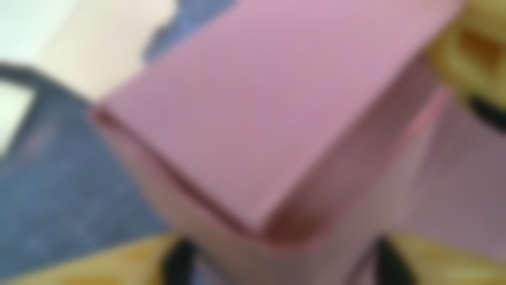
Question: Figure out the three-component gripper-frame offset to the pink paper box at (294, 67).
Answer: right 0.001 m, then up 0.050 m, then back 0.007 m

